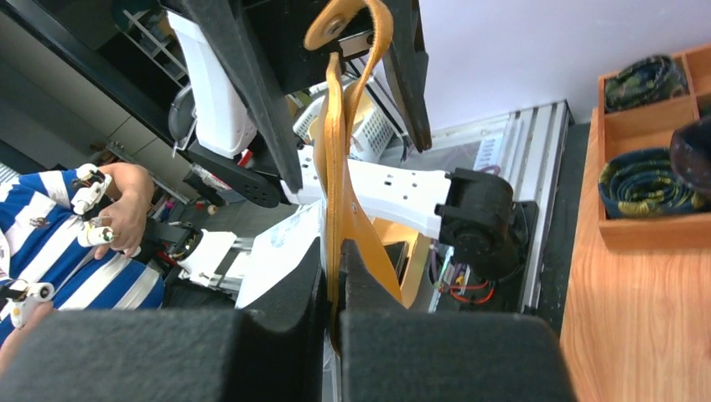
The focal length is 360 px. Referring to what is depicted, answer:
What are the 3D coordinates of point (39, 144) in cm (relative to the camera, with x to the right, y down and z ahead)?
(-290.3, -50.6, 331.9)

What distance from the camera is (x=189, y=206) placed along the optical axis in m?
4.498

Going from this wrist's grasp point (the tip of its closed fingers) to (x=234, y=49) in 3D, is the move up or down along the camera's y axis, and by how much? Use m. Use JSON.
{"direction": "up", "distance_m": 0.079}

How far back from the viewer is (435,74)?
2.138ft

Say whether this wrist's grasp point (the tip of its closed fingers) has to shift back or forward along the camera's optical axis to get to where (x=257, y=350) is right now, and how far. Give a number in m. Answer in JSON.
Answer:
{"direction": "back", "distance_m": 0.107}

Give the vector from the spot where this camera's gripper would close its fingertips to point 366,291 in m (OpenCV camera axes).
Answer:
(0.010, 0.003, -0.060)

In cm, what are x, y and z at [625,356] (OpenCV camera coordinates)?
(25.3, 14.6, 33.0)

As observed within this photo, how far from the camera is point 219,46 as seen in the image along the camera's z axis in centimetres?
14.3

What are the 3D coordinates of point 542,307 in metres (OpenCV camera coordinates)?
(0.223, 0.127, 0.419)

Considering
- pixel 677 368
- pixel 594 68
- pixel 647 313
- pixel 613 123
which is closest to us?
pixel 677 368

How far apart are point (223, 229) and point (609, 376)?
345.3 centimetres

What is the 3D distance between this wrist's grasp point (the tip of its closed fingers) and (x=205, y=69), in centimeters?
26.0

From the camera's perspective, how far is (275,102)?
5.89 inches

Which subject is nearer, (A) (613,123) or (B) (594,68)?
(A) (613,123)

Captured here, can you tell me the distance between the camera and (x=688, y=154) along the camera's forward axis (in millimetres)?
334

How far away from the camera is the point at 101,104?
3586mm

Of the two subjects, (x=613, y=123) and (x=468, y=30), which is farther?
(x=468, y=30)

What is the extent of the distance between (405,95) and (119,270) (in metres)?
1.034

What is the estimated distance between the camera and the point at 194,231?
0.943 meters

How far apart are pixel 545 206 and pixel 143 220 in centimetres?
90.9

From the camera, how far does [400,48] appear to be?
143mm

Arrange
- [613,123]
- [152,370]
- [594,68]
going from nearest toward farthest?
[152,370] < [613,123] < [594,68]

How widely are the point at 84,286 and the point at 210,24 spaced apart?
0.972 metres

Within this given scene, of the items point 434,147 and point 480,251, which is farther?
point 434,147

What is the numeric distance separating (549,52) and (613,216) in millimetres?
291

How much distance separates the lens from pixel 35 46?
10.694 ft

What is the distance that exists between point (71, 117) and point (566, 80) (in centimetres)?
437.5
